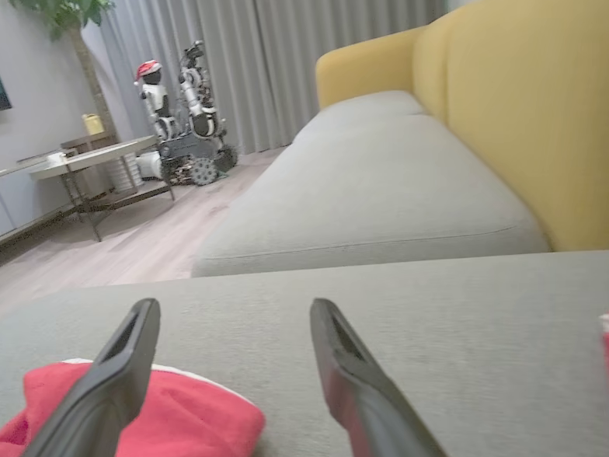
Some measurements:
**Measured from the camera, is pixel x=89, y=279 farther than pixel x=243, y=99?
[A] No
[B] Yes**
[A]

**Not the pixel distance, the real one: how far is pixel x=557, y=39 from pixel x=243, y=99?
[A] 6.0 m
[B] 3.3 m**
[B]

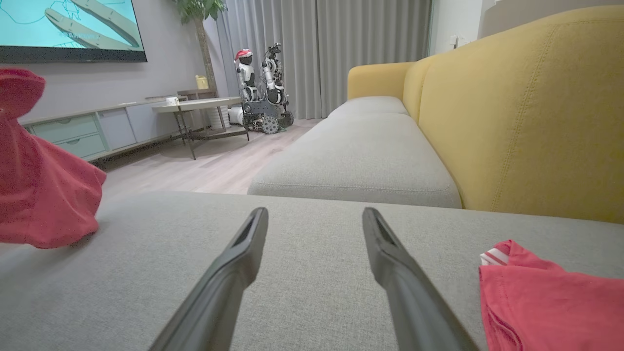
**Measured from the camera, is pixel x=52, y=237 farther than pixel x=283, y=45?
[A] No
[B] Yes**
[A]

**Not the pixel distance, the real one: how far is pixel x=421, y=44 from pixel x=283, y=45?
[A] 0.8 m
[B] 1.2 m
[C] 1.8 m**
[C]

